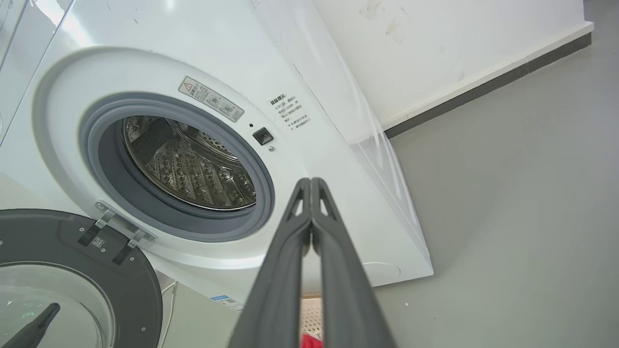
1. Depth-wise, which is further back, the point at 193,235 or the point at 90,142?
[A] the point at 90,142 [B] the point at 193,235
B
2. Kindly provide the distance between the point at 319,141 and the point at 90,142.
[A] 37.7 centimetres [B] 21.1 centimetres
A
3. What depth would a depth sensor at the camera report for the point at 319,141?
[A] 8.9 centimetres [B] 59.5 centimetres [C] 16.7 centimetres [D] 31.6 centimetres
D
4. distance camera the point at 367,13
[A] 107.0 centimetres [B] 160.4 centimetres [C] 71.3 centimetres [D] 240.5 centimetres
C
